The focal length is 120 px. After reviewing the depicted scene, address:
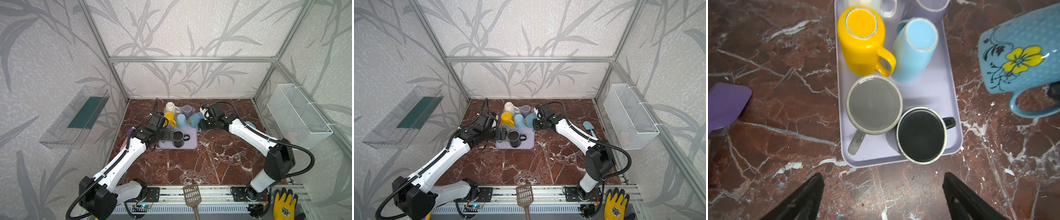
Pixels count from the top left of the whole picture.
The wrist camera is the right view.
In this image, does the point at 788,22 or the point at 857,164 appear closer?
the point at 857,164

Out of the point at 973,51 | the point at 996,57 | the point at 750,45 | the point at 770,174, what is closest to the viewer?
the point at 996,57

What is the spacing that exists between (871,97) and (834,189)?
0.199m

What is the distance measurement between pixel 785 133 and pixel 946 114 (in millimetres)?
355

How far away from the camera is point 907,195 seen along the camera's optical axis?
0.858 ft

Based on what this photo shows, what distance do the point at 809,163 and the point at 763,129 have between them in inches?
4.44

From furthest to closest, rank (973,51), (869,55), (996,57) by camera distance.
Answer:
(973,51) → (869,55) → (996,57)

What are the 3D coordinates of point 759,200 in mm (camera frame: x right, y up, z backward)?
(-229, -157, -227)

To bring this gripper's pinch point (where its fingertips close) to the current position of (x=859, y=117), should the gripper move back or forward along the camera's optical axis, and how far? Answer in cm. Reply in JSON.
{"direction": "forward", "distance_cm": 6.5}

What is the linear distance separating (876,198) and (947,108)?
0.807 feet

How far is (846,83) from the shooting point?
279 mm

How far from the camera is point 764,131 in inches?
9.63

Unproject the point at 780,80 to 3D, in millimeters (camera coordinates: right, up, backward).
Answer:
(-219, 58, -263)

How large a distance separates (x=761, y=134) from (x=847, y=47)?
23.6cm

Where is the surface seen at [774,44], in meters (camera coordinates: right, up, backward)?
(-0.240, 0.134, -0.272)

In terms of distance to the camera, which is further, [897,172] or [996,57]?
[897,172]

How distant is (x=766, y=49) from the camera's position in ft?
0.881

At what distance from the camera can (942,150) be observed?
183 mm

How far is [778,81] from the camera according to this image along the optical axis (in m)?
0.262

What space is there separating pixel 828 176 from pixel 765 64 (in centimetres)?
25.9

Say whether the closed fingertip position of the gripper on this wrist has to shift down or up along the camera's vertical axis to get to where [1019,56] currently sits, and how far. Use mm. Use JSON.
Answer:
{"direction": "up", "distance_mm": 103}

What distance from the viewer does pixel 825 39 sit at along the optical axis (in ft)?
0.948

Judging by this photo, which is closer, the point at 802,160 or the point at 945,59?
the point at 802,160

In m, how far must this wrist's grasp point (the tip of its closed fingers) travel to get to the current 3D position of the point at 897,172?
0.191

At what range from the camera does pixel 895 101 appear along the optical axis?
0.168 m

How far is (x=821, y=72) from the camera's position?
276 mm

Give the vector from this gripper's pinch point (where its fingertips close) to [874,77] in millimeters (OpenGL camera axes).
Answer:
(-11, 92, -74)
